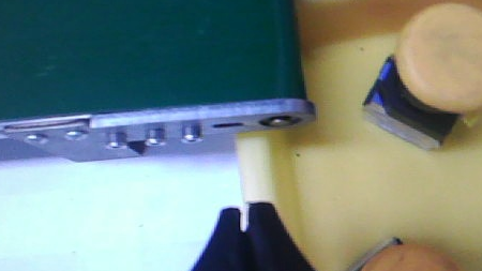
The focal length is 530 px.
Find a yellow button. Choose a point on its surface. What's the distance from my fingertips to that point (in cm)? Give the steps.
Where the fingertips would meet: pixel (256, 248), depth: about 11.7 cm
Yellow button: pixel (454, 51), depth: about 17.9 cm
Ahead = object depth - fingertip depth = 17.9 - 11.7 = 6.2 cm
Right of the fingertips: about 6.8 cm
Down from the fingertips: about -4.9 cm
Straight-line distance = sqrt(ahead^2 + right^2 + down^2) = sqrt(6.2^2 + 6.8^2 + (-4.9)^2) = 10.4 cm
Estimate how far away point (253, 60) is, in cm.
19.1
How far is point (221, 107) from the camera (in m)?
0.187
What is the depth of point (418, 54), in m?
0.179
